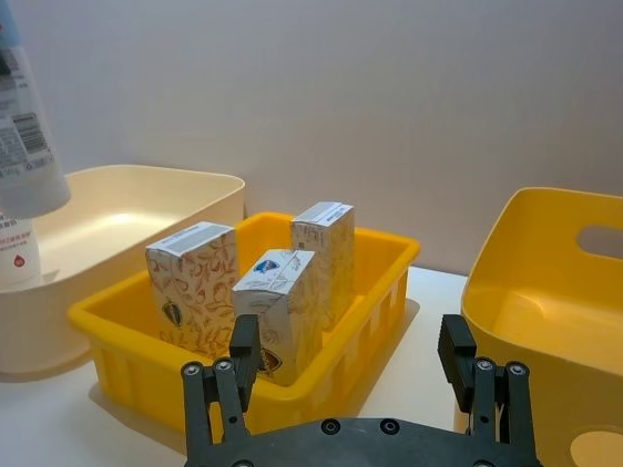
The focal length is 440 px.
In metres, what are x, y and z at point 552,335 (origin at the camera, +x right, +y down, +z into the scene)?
(0.223, 0.095, 0.392)

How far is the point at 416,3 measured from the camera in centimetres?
42.8

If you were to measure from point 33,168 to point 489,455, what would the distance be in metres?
0.352

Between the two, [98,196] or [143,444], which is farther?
[98,196]

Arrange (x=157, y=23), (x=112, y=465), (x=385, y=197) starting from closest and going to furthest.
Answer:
(x=112, y=465) < (x=385, y=197) < (x=157, y=23)

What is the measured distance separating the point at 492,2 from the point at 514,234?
219 millimetres

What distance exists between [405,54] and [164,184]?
14.60 inches

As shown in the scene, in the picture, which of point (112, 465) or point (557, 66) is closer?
point (112, 465)

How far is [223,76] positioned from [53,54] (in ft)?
0.973

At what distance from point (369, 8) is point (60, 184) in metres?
0.338

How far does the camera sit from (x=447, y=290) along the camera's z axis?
46.7 cm

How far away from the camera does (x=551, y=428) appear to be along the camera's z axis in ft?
0.618

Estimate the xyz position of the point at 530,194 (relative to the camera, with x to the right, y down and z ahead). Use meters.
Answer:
(0.210, -0.038, 0.410)

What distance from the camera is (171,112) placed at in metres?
0.596

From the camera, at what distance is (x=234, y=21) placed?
0.513 metres

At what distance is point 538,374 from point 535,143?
0.313 m

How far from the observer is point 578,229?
40.5cm

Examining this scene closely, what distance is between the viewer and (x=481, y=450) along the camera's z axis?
0.110 m

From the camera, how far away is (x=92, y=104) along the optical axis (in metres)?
0.651

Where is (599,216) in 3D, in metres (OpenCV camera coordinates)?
(0.268, -0.016, 0.394)

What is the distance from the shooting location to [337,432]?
0.391ft

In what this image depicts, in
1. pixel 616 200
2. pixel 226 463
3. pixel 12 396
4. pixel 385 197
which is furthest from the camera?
pixel 385 197
